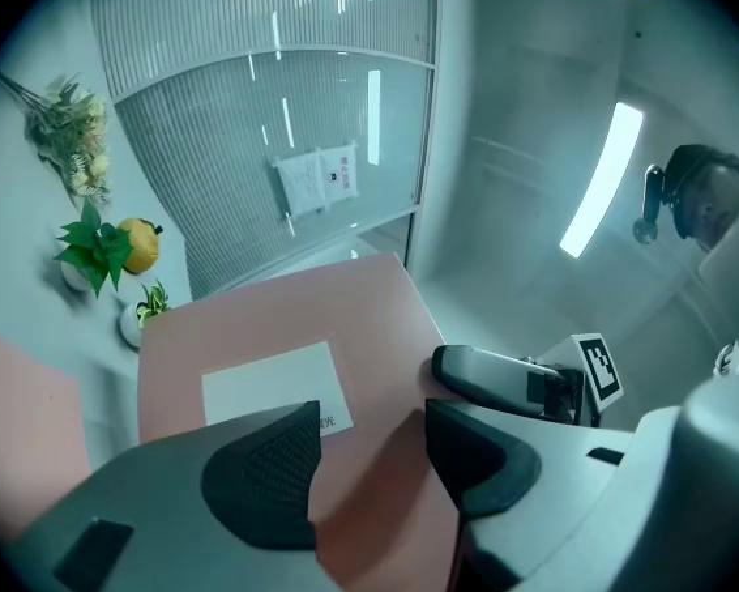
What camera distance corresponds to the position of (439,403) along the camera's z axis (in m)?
0.082

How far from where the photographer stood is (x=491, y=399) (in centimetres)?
9.5

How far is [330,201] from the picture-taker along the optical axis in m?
1.172

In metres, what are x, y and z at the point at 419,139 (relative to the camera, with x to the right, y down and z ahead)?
(0.369, -1.185, 1.249)

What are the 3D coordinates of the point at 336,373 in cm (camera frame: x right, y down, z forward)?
(-2.1, 4.8, 11.6)

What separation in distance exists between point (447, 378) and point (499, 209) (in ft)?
8.087

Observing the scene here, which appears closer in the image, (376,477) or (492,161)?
(376,477)

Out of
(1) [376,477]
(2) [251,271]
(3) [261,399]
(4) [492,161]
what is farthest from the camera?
(4) [492,161]

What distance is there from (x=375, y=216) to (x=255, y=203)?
0.879 meters

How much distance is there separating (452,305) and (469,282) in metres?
0.543

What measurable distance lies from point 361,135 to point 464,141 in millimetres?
1168

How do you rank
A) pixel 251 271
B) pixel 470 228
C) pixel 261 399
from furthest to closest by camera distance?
pixel 470 228, pixel 251 271, pixel 261 399

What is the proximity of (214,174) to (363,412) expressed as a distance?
1.108 meters

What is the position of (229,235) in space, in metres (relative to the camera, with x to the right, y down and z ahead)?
(-0.747, -0.327, 0.912)

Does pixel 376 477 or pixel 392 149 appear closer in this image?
pixel 376 477

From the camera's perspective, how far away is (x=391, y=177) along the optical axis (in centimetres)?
133.9

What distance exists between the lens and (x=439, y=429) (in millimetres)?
74

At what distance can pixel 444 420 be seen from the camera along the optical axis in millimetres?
71

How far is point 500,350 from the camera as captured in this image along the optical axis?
75.90 inches

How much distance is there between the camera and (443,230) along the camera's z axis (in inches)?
86.79

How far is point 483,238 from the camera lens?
89.72 inches

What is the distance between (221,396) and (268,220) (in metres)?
1.129
